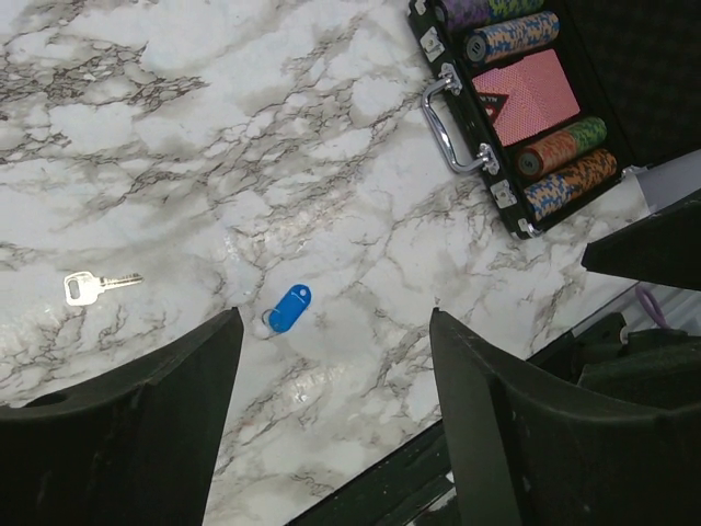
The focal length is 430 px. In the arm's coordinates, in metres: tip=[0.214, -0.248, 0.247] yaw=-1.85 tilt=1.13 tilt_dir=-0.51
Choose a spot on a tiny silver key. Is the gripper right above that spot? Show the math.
Tiny silver key: at (83, 287)
Where the gripper would land: (228, 342)
Gap right in the image ≈ -0.108 m
Gap up in the image ≈ 0.040 m
Image right, in the arm's axes = (cos(yaw), sin(yaw)) = (cos(-1.85), sin(-1.85)) = (-0.276, -0.961)
Image up, in the arm's axes = (-sin(yaw), cos(yaw)) = (0.961, -0.276)
Move = gap right * image right + gap up * image up = -0.108 * (-0.276, -0.961) + 0.040 * (0.961, -0.276) = (0.068, 0.093) m
Target = tip + move = (0.214, -0.248) + (0.068, 0.093) = (0.282, -0.155) m
Length of the move = sqrt(0.068^2 + 0.093^2) = 0.115 m
Lined up (within 0.02 m)? 0.115 >= 0.02, so no
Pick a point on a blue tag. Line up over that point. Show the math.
Blue tag: at (296, 301)
Where the gripper would land: (228, 342)
Gap right in the image ≈ 0.056 m
Gap up in the image ≈ 0.036 m
Image right, in the arm's axes = (cos(yaw), sin(yaw)) = (cos(-1.85), sin(-1.85)) = (-0.276, -0.961)
Image up, in the arm's axes = (-sin(yaw), cos(yaw)) = (0.961, -0.276)
Move = gap right * image right + gap up * image up = 0.056 * (-0.276, -0.961) + 0.036 * (0.961, -0.276) = (0.019, -0.064) m
Target = tip + move = (0.214, -0.248) + (0.019, -0.064) = (0.233, -0.312) m
Length of the move = sqrt(0.019^2 + (-0.064)^2) = 0.067 m
Lined up before moving (within 0.02 m)? 0.067 >= 0.02, so no
